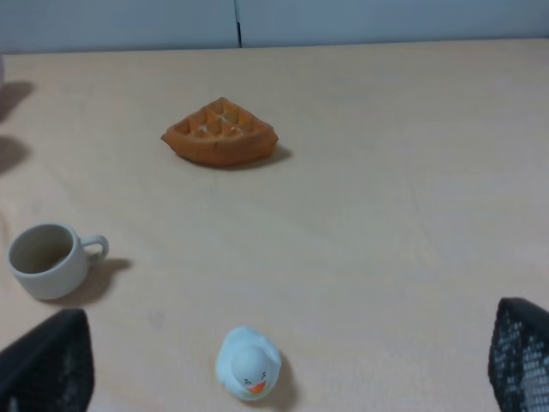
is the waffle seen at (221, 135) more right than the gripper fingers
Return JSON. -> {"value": false}
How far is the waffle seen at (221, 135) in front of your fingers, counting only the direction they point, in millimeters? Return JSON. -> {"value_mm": 393}
